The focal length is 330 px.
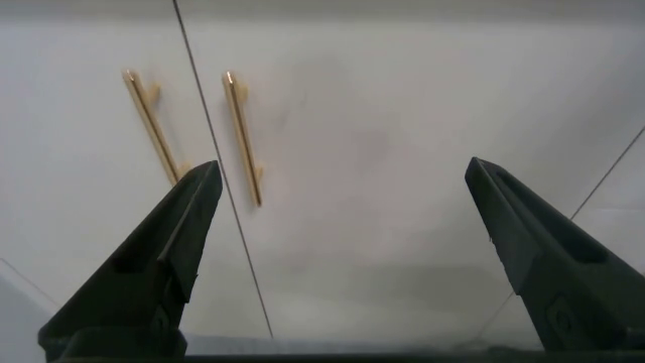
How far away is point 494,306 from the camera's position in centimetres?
49.7

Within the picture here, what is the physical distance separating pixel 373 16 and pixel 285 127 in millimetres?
108

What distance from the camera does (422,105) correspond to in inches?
9.81

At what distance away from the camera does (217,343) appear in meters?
0.707

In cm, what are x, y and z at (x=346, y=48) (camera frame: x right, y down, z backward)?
(1.7, -9.1, -22.0)

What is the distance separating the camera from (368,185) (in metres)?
0.314

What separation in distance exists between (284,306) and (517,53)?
0.464 metres

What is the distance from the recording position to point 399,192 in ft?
1.052

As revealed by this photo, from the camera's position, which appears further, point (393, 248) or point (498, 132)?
point (393, 248)

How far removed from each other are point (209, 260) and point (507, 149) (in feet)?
1.217

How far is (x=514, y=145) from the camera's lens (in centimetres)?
27.3

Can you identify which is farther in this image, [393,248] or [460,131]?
[393,248]

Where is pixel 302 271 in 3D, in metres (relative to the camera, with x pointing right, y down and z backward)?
(-0.025, 0.119, -0.442)

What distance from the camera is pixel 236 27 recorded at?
0.699 feet

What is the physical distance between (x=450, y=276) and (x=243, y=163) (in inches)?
12.48

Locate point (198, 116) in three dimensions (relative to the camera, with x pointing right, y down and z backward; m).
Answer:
(-0.101, -0.055, -0.266)

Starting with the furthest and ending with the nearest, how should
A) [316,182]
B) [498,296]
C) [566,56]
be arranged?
1. [498,296]
2. [316,182]
3. [566,56]

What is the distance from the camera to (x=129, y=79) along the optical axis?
24.3cm

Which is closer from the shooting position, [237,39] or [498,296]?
[237,39]

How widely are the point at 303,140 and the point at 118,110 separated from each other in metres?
0.155

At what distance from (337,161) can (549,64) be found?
0.567ft

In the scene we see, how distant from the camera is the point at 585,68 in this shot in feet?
0.729

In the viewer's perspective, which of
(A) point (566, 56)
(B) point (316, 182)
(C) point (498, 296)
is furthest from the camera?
(C) point (498, 296)
